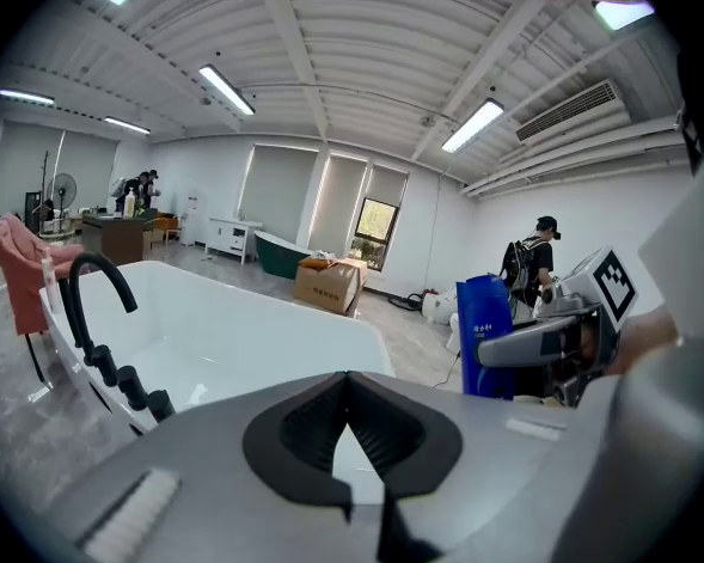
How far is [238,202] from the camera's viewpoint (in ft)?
11.168

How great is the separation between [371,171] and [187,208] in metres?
4.321

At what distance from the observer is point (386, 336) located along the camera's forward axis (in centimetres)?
210.4

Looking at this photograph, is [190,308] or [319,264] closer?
[190,308]

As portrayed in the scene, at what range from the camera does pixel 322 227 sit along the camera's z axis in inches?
146.72

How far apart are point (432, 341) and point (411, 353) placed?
611mm

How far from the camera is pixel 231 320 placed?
33.32 inches

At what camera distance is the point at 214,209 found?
3.413m

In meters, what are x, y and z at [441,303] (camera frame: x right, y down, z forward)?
(1.571, 0.373, 2.969)

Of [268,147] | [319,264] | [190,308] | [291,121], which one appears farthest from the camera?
[268,147]

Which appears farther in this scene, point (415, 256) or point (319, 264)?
point (415, 256)

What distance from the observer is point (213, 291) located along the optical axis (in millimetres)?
830

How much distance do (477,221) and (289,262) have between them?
3888 millimetres

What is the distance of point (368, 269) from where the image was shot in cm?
385.4

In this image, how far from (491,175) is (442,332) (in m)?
2.752

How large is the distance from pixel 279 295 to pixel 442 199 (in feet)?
12.003

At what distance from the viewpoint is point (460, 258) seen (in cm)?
359.5

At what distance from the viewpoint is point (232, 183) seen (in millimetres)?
3318

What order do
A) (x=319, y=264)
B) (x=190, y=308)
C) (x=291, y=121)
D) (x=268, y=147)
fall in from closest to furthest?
(x=190, y=308)
(x=319, y=264)
(x=291, y=121)
(x=268, y=147)

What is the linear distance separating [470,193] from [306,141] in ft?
11.799

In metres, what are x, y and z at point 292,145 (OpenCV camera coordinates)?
(-1.253, -2.918, 3.211)

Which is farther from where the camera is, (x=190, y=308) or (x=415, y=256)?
(x=415, y=256)

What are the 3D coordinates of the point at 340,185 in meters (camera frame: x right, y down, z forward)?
(-0.243, -2.013, 3.532)
